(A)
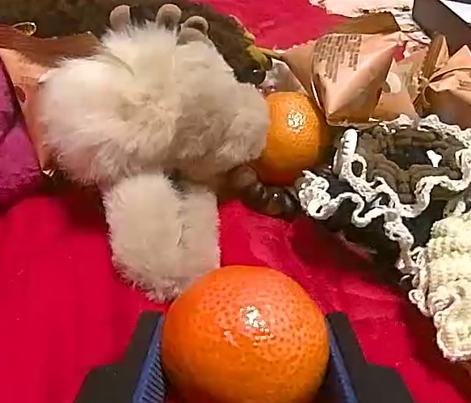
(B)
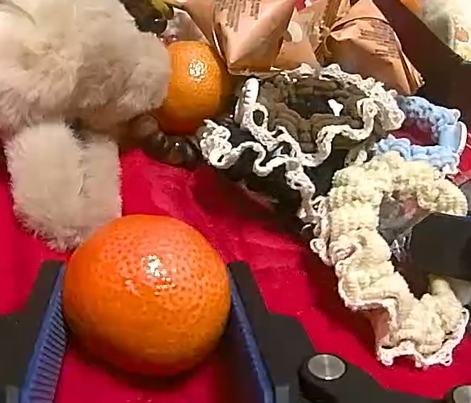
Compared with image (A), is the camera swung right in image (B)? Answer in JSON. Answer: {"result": "yes"}
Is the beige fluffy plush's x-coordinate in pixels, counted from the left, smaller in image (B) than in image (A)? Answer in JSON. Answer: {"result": "yes"}
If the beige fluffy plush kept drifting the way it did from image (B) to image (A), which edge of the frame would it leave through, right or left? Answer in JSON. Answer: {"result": "right"}
